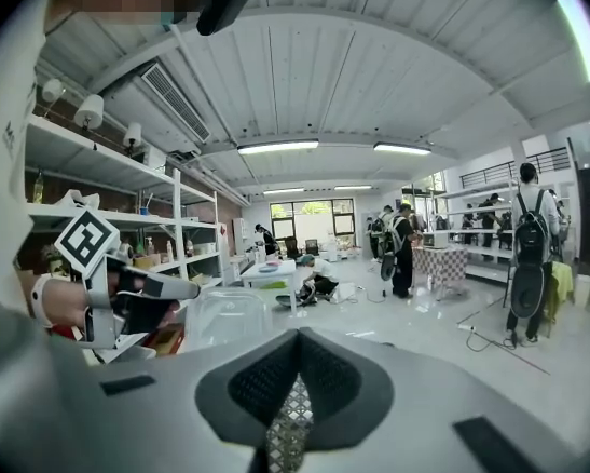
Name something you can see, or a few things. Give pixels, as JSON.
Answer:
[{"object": "container", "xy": [221, 316]}]

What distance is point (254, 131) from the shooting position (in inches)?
92.81

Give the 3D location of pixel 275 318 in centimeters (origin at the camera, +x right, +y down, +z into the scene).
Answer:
(-28.6, 118.4, 219.4)

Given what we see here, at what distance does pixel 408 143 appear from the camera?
8.717ft

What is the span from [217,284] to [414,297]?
3.218m

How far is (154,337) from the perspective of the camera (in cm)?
119.1

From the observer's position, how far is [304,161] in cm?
361.7

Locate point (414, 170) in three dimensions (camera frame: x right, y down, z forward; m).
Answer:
(3.478, -1.991, 3.981)

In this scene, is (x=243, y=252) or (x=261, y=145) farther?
(x=243, y=252)

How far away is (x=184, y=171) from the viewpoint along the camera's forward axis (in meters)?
2.529

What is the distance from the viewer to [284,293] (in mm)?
1753

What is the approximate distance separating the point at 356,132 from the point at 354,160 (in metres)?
1.109

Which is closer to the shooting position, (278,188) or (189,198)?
(189,198)

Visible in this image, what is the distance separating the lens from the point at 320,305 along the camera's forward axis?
250.3 centimetres

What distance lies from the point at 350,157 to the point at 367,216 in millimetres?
2204

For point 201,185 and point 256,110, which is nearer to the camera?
point 256,110

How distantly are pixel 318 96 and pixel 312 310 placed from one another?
299.4 centimetres

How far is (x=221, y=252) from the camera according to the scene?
261.6 centimetres
